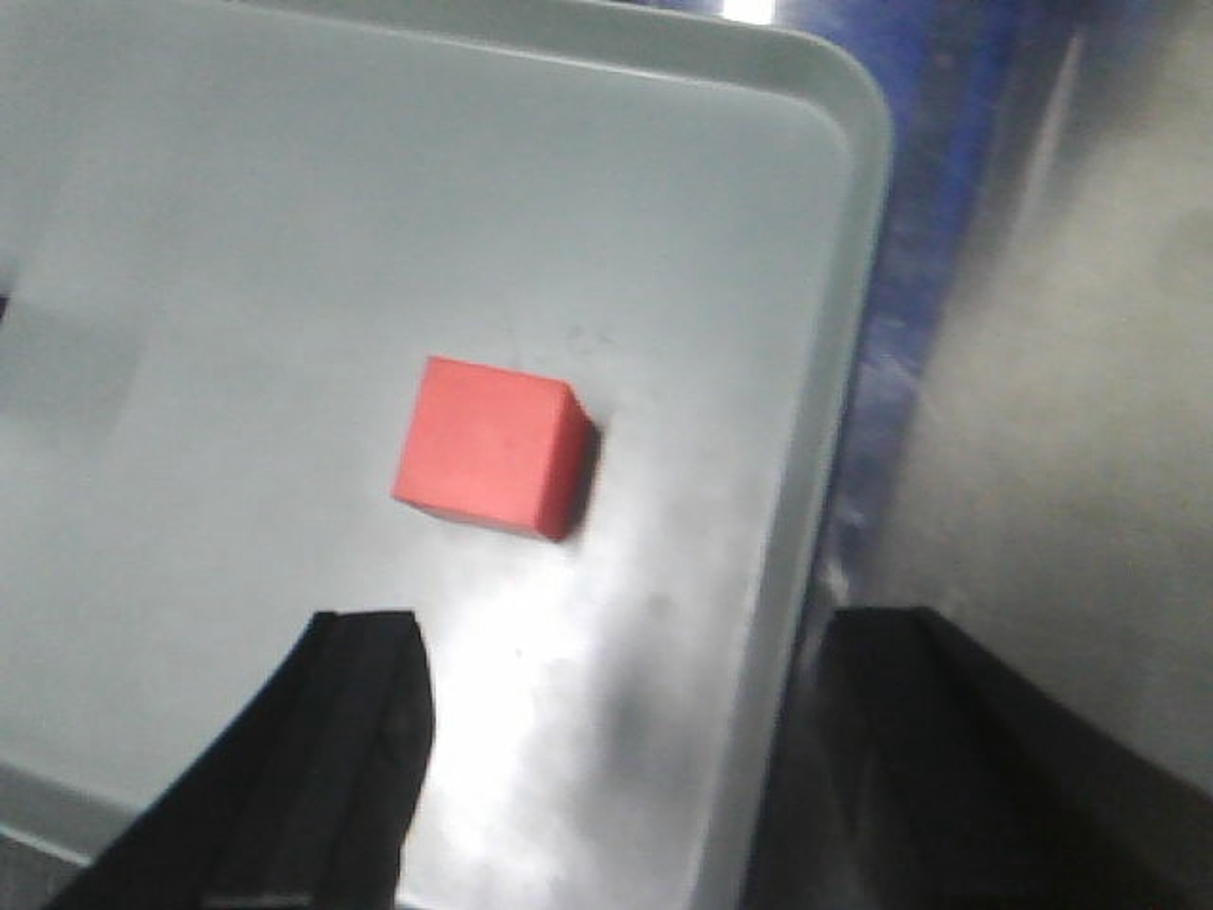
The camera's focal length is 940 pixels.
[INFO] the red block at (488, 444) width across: 1.4 in.
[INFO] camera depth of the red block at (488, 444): 8.4 in.
